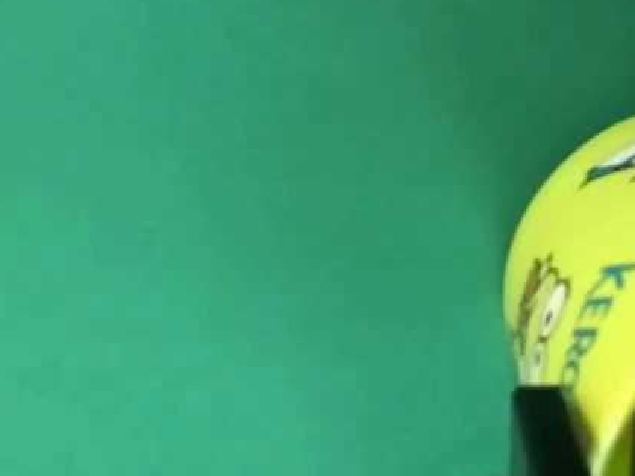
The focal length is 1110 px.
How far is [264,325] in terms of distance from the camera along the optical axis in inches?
9.89

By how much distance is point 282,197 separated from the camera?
0.243 m

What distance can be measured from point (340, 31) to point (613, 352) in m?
0.108

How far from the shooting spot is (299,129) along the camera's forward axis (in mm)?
239

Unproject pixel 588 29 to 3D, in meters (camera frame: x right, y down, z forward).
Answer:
(0.056, -0.043, 0.229)

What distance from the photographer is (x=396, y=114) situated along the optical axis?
0.777 feet

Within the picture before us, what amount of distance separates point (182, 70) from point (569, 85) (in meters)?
0.081

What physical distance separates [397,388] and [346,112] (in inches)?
2.52

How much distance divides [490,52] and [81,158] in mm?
89

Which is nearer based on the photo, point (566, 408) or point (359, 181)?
point (566, 408)

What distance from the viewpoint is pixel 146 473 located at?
10.34 inches

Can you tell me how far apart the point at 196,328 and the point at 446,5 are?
89mm

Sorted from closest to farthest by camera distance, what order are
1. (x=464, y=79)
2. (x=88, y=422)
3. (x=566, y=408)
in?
(x=566, y=408), (x=464, y=79), (x=88, y=422)

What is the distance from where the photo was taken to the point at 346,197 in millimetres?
242

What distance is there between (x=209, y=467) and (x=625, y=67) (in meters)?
0.130

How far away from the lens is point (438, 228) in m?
0.243

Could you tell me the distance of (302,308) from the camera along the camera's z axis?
250 mm

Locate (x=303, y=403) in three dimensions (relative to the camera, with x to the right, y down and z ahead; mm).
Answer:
(-3, 38, 255)

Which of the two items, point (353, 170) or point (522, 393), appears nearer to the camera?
point (522, 393)

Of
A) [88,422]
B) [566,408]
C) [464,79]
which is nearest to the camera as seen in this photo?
[566,408]

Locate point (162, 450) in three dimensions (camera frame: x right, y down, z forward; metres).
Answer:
(-0.036, 0.050, 0.261)

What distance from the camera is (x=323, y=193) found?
0.795ft
